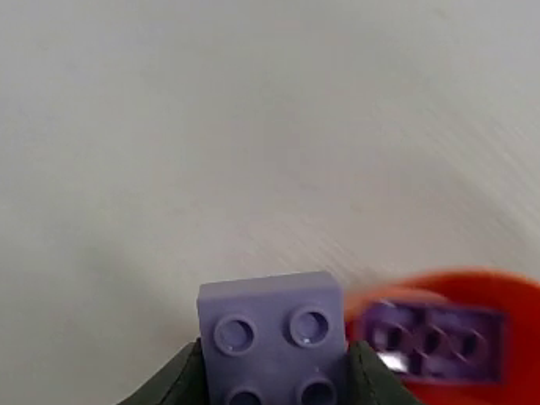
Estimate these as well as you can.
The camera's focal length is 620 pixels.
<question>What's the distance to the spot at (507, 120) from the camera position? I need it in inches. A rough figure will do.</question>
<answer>12 in</answer>
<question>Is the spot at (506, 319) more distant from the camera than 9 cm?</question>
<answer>Yes</answer>
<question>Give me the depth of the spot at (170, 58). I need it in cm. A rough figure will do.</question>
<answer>30 cm</answer>
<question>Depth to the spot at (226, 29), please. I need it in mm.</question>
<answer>302 mm</answer>
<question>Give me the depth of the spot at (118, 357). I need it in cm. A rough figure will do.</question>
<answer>27 cm</answer>
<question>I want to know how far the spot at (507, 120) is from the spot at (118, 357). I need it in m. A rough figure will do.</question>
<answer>0.22 m</answer>
